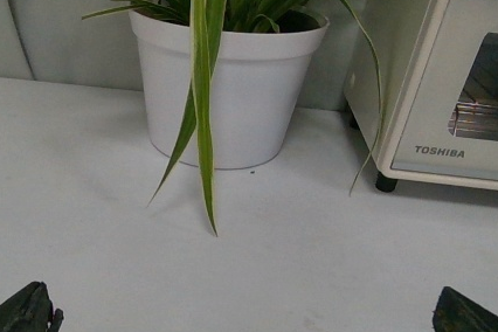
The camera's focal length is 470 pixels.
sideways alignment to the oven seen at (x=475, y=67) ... right: 19.7 cm
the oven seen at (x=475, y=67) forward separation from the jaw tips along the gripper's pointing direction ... 26.8 cm
